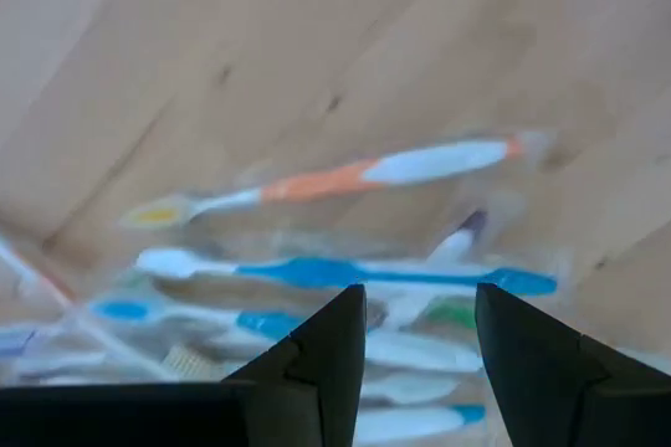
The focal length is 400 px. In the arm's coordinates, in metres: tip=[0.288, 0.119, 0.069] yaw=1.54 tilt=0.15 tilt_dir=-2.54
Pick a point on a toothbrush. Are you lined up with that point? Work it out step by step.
Toothbrush: pixel (415, 167)
Where the gripper would land: (418, 231)
Gap right in the picture ≈ -0.002 m
Gap up in the picture ≈ 0.029 m
Picture right, in the arm's axes = (cos(yaw), sin(yaw)) = (cos(1.54), sin(1.54)) = (0.031, 1.000)
Picture up, in the arm's axes = (-sin(yaw), cos(yaw)) = (-1.000, 0.031)
Move = gap right × picture right + gap up × picture up = -0.002 × (0.031, 1.000) + 0.029 × (-1.000, 0.031) = (-0.029, -0.001) m
Goal = tip + move = (0.288, 0.119) + (-0.029, -0.001) = (0.259, 0.118) m
Length of the move = √((-0.029)² + (-0.001)²) = 0.029 m
Lined up (within 0.02 m)? 0.029 ≥ 0.02, so no
